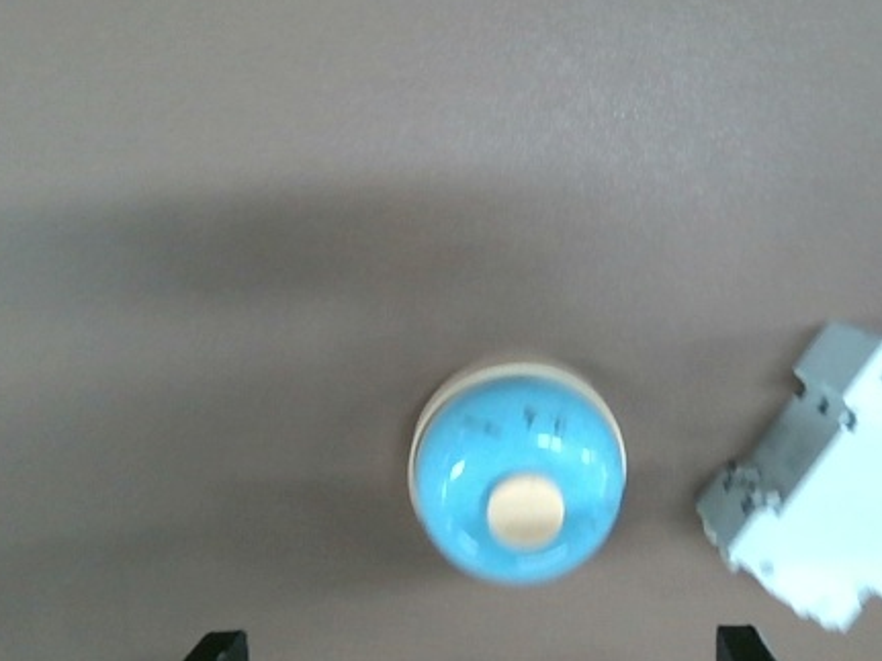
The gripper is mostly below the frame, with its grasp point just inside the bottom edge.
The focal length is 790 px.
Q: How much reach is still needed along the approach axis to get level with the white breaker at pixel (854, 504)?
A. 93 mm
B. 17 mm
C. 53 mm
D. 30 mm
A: C
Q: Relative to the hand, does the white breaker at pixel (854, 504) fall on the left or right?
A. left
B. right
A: B
